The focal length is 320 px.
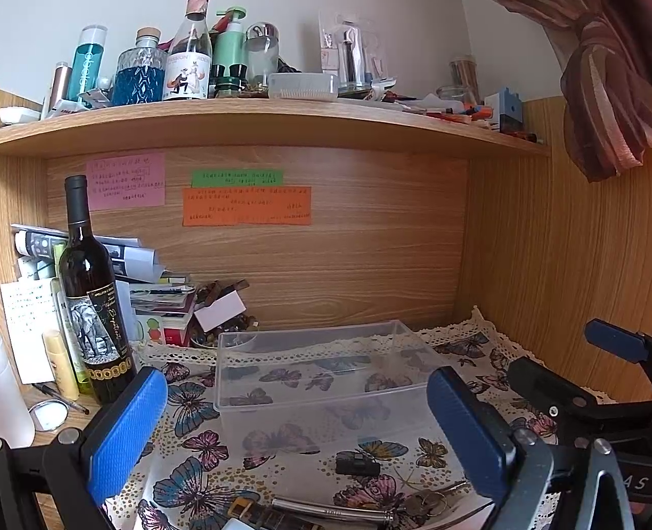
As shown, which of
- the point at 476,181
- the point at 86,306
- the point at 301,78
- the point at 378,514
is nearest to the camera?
the point at 378,514

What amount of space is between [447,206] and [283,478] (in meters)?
0.528

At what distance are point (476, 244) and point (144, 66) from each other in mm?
593

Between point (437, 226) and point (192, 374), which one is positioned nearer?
point (192, 374)

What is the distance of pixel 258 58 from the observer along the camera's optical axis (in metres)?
0.340

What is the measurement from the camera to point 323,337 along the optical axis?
17.12 inches

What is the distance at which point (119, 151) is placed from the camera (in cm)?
39.0

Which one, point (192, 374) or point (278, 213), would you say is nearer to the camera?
point (192, 374)

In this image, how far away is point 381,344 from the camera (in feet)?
1.494

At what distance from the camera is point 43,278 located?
28.4 centimetres

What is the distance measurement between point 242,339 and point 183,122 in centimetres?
28.1

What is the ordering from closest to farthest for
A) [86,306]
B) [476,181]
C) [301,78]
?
[301,78]
[86,306]
[476,181]

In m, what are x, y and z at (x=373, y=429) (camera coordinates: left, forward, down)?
(-0.053, 0.295, 0.171)

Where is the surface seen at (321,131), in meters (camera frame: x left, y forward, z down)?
(0.003, 0.356, -0.160)

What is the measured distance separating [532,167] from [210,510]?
593 millimetres

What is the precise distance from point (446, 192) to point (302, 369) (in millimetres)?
412

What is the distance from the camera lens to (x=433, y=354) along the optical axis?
1.150 ft

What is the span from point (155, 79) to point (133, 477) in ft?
1.320

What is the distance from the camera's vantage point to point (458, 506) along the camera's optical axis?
203 millimetres

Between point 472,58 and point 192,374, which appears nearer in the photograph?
point 192,374

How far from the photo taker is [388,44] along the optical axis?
0.488 meters

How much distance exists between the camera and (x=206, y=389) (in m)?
0.363

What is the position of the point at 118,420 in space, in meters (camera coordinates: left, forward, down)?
(0.059, 0.068, 0.044)
